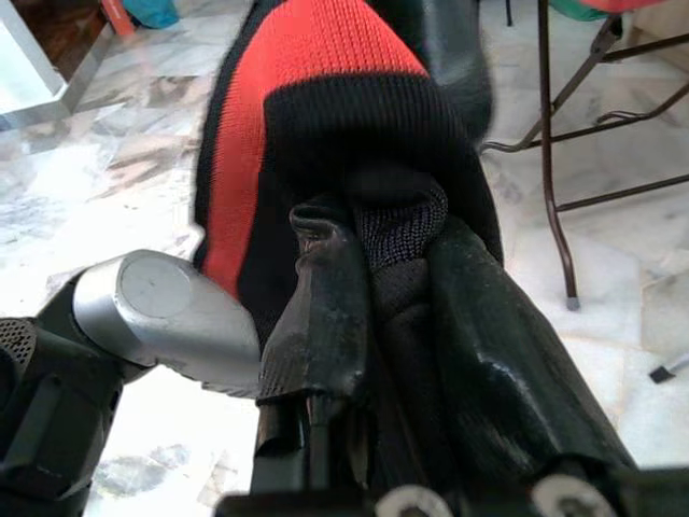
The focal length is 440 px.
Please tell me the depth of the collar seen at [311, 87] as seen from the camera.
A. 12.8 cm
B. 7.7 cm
B
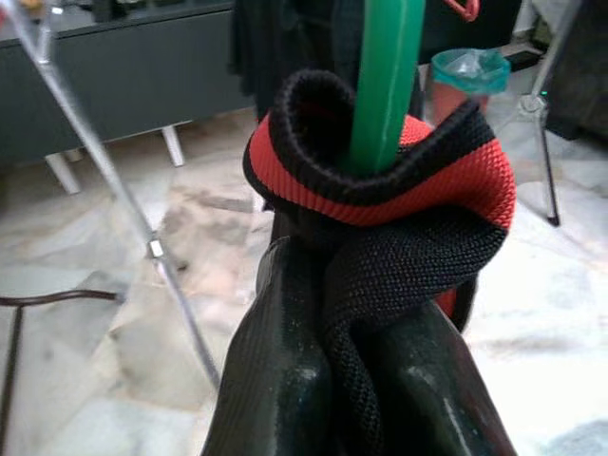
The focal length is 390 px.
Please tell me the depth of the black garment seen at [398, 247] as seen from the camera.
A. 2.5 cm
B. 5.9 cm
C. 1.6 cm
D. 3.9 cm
B
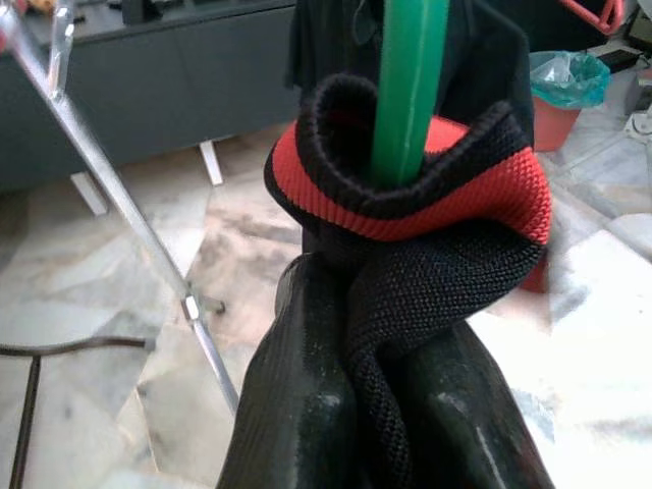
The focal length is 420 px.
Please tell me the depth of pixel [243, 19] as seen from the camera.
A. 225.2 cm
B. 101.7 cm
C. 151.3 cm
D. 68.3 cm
B
